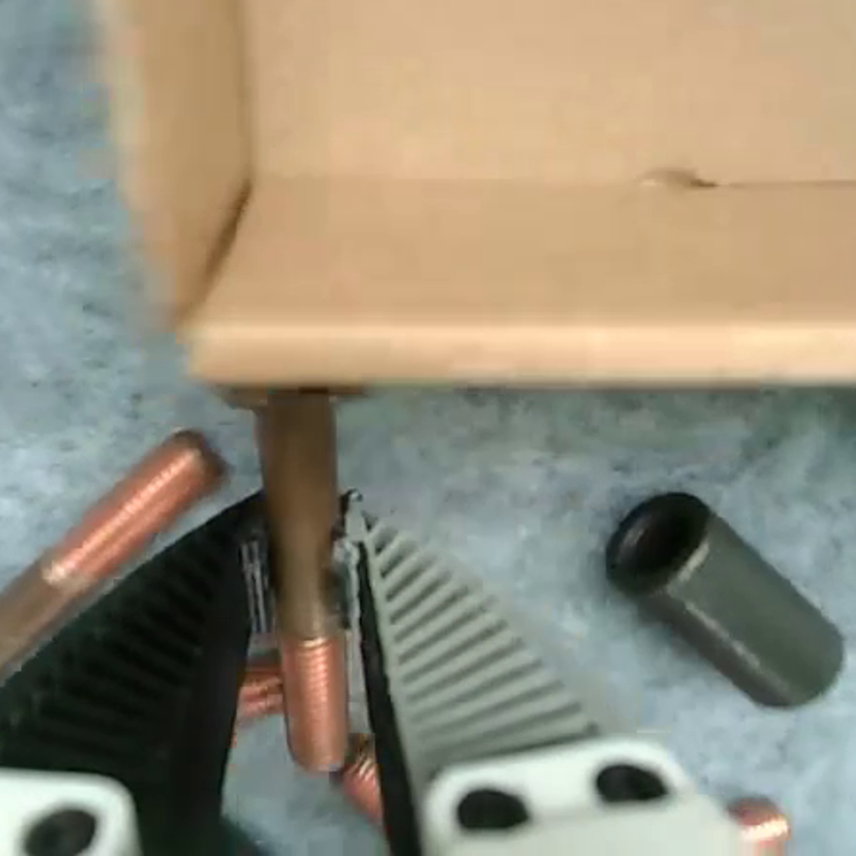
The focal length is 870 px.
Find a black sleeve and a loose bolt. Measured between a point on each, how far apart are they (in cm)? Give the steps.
Black sleeve: at (722, 597), depth ≈ 12.3 cm
Loose bolt: at (43, 585), depth ≈ 13.4 cm
Offset across the image ≈ 9.9 cm
Depth offset = 13.4 - 12.3 = 1.1 cm
Straight-line distance = sqrt(offset across the image^2 + depth offset^2) = sqrt(9.9^2 + 1.1^2) = 10.0 cm
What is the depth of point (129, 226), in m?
0.12
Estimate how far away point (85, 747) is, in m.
0.08
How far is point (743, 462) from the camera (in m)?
0.13
